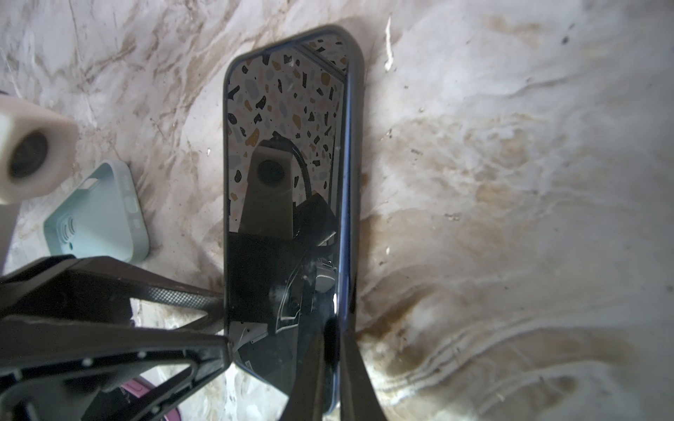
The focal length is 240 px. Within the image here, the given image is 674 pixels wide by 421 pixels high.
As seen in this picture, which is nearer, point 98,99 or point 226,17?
point 226,17

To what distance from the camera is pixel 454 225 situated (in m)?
0.088

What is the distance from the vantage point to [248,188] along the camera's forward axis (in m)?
0.112

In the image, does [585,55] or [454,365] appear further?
[454,365]

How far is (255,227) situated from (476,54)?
0.108 metres

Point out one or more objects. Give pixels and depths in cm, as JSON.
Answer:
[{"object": "mint case", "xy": [98, 218], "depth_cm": 20.5}]

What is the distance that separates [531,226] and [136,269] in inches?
7.18

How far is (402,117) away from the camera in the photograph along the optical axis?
0.092 meters

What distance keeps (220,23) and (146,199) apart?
124 mm

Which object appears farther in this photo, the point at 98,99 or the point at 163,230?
the point at 98,99

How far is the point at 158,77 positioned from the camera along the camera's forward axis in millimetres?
155

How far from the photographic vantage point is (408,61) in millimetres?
90

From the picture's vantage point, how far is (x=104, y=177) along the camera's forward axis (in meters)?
0.190

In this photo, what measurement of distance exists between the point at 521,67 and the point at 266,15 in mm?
111

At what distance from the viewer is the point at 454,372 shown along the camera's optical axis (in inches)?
3.60

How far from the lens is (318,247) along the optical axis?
0.097 metres

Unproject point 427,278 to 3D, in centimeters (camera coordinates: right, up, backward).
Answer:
(3.7, -2.6, -9.3)

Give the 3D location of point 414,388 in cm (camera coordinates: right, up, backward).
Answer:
(3.4, -7.0, -9.9)
